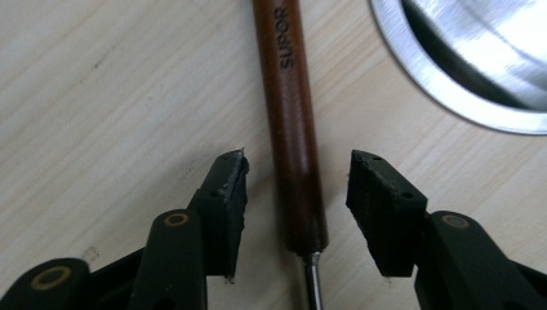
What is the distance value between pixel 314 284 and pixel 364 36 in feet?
0.33

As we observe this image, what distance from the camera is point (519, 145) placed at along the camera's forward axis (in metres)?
0.12

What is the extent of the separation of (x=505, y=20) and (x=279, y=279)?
14.5 cm

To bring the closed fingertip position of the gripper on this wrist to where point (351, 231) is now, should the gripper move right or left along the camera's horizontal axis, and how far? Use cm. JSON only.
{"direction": "right", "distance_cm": 2.5}

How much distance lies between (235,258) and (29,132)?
0.364ft

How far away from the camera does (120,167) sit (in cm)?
12.1

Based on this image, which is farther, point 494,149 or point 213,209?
point 494,149

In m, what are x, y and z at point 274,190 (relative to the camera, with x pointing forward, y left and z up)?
(0.122, 0.000, -0.015)

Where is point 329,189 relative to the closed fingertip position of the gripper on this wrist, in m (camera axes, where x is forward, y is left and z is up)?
(0.008, -0.015, -0.007)

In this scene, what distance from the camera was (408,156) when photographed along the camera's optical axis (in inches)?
4.76

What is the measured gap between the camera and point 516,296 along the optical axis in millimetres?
47

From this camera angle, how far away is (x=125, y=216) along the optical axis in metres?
0.12

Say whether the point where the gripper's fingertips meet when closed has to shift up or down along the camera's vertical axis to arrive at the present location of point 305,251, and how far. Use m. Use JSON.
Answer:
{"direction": "down", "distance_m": 0.030}

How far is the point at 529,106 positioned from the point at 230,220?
133mm

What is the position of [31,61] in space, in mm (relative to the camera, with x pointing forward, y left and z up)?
(119, 104, 40)

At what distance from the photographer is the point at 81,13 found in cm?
11.9

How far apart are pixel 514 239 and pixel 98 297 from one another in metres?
0.16

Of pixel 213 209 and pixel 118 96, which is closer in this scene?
pixel 213 209

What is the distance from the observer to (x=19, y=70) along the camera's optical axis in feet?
0.39

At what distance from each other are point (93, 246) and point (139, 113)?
6.3 centimetres

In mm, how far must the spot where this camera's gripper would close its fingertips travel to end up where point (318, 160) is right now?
13

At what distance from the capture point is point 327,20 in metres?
0.12

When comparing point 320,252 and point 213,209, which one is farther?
point 320,252

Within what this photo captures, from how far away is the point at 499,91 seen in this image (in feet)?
0.38

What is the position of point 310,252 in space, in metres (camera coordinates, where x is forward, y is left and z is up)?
(0.109, -0.014, -0.038)
